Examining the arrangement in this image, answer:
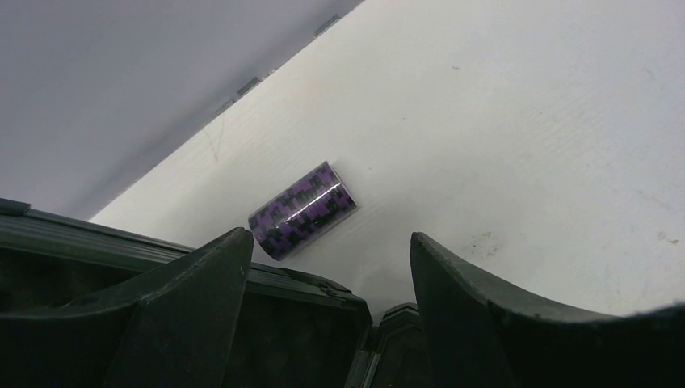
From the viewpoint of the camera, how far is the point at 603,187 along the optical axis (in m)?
0.230

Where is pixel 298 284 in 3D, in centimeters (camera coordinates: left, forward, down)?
(2.2, 18.0, 4.4)

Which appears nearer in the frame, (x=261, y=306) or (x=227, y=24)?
(x=261, y=306)

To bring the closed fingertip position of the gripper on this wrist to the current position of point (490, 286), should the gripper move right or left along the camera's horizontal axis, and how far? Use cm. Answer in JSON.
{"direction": "right", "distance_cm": 4.2}

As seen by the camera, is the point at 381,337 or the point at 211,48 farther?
the point at 211,48

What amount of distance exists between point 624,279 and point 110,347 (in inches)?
10.90

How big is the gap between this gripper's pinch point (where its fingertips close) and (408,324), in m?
0.079

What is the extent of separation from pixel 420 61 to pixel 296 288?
0.625 feet

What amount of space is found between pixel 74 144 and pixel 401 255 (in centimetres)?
23.9

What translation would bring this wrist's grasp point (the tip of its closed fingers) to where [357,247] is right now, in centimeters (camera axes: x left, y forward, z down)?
(-1.7, 10.2, 1.8)

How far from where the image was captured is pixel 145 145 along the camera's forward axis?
28.1cm

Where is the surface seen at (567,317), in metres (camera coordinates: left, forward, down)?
(-0.039, 0.060, 0.021)

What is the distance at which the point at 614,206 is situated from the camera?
22.8cm

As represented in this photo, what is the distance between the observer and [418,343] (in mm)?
188

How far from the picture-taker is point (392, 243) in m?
0.248

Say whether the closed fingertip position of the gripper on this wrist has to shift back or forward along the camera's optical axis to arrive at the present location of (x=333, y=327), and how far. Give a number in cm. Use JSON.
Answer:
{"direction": "forward", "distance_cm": 4.1}

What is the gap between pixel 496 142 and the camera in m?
0.245

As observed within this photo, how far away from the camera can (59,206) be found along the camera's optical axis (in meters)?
0.277

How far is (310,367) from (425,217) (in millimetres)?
123

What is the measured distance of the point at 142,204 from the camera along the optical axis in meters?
0.283

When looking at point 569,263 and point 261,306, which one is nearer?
point 261,306

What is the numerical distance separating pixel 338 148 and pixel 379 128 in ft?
0.111

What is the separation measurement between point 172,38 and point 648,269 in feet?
1.096

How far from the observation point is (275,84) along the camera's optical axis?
0.909ft

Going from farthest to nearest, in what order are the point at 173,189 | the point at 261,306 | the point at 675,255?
the point at 173,189
the point at 675,255
the point at 261,306

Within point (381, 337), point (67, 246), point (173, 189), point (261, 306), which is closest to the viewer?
point (67, 246)

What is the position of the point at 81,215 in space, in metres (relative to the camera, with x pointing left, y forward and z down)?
(0.219, 0.292, 0.014)
